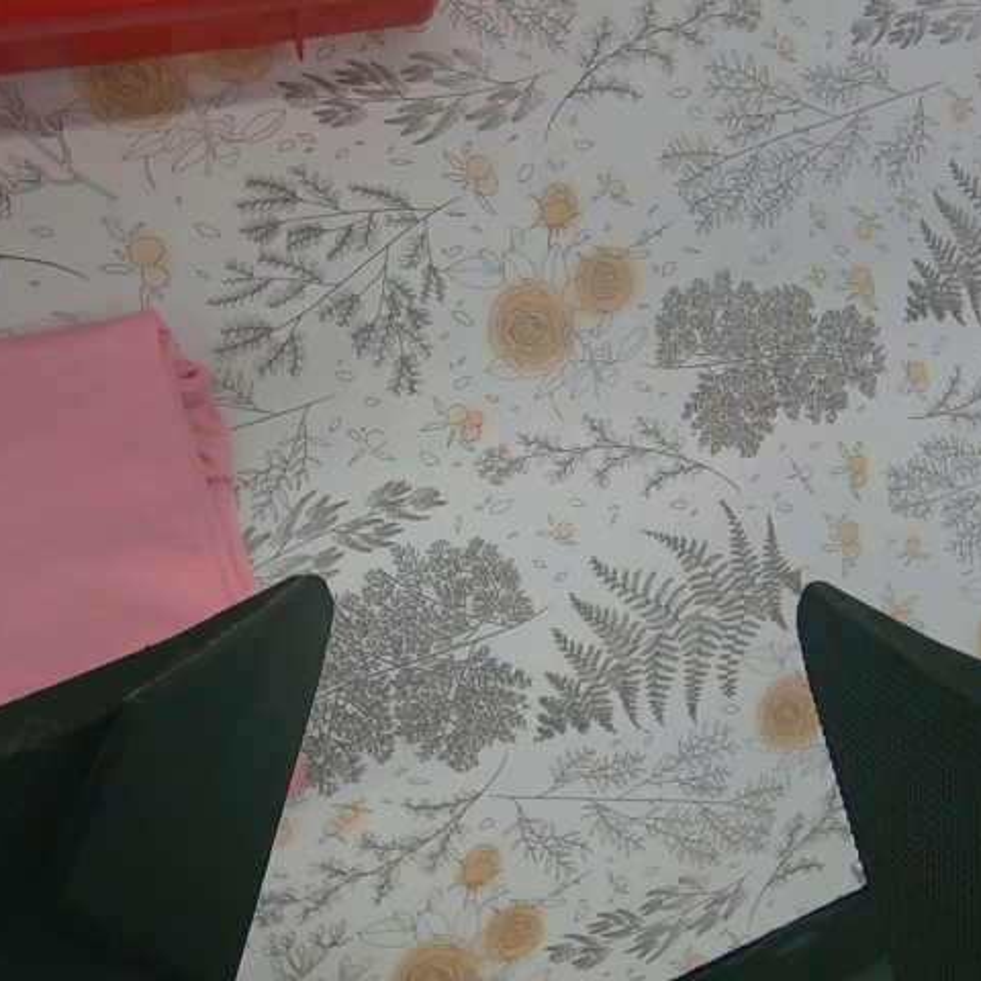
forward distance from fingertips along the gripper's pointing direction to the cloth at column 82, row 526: 9.6 cm
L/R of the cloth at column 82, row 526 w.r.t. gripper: left
